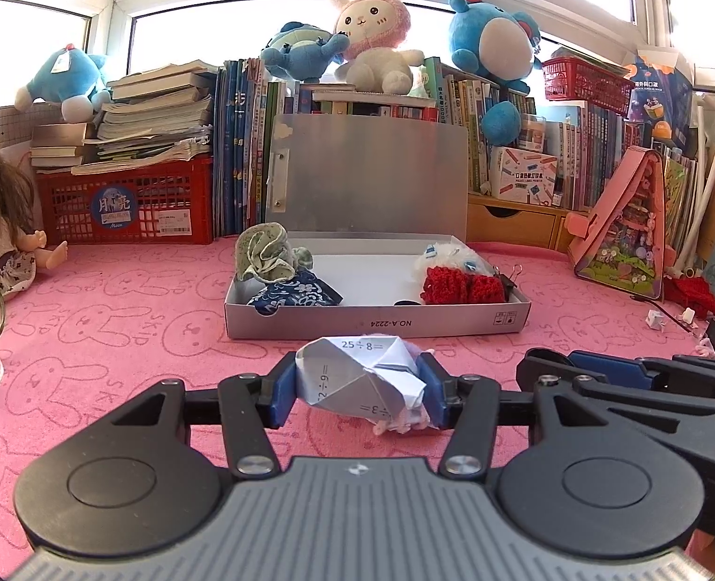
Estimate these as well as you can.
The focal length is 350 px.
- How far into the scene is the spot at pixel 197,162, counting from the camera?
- 473 mm
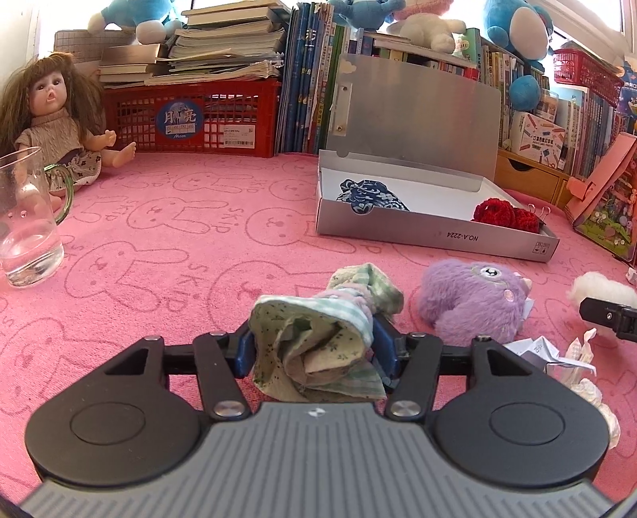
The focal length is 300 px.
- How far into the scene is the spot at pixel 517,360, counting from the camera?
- 74 mm
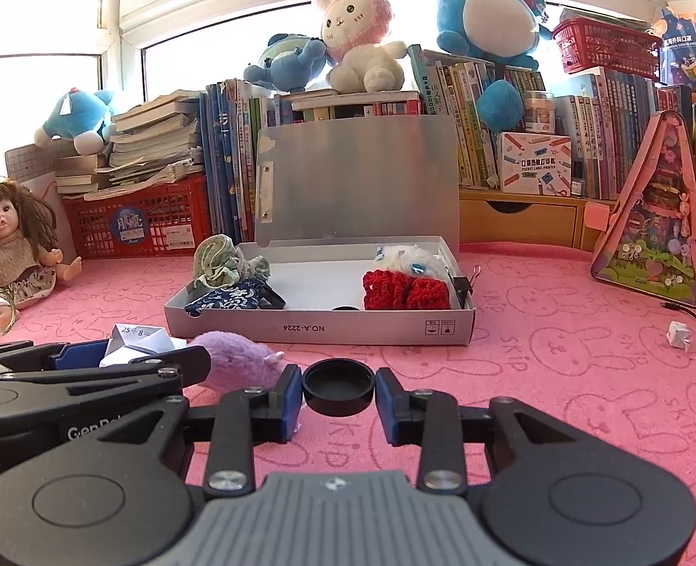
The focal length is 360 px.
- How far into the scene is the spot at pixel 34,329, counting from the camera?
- 373 mm
